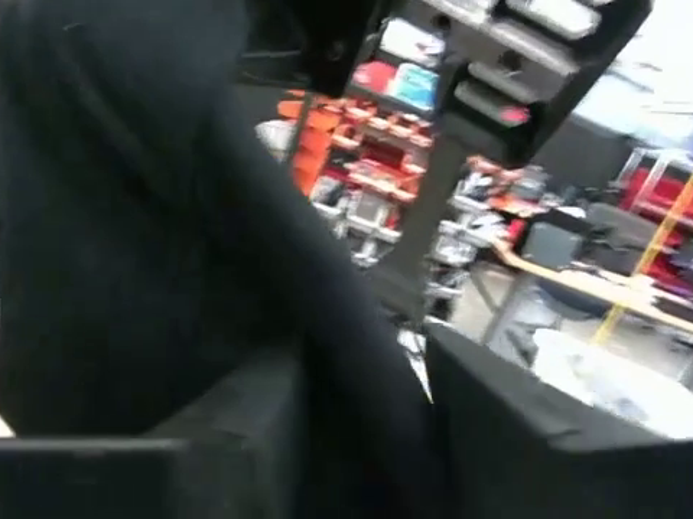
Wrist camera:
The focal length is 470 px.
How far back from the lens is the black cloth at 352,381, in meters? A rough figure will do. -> around 0.09 meters
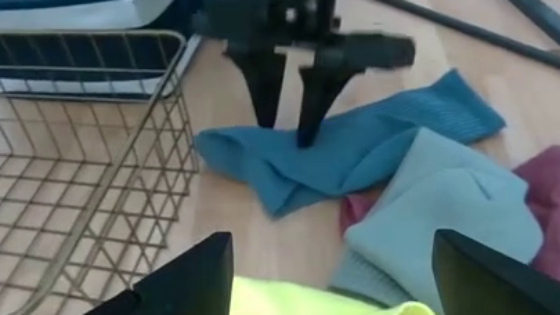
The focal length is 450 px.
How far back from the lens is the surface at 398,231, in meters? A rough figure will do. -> around 0.28 meters
